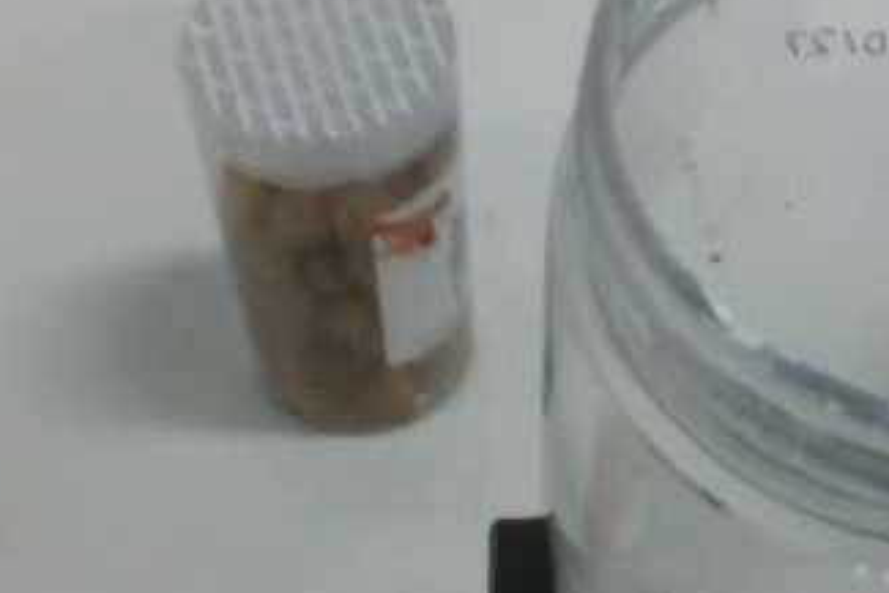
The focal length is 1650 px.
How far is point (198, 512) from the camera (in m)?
0.449
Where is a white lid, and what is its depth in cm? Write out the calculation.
Pixel: (318, 53)
Opposite edges: (181, 66), (452, 66)
Size in pixels = 452 − 181 = 271 px
Real size ≈ 6.1 cm
Distance from the camera = focal length × real size ÷ size in pixels = 1650 × 6.1 ÷ 271 = 37.1 cm
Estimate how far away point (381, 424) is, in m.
0.460
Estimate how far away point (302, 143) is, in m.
0.366
